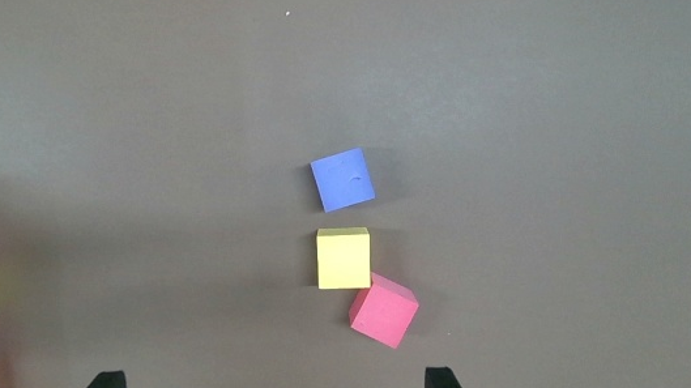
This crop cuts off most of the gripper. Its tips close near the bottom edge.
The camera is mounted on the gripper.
[INFO] jaw tip to the yellow block at column 342, row 247 distance: 41.6cm.
[INFO] forward gap from fingertips along the gripper's pointing direction to the pink block at column 383, row 308: 41.0cm.
[INFO] the pink block at column 383, row 308 lateral offset from jaws: Right: 9.9cm.
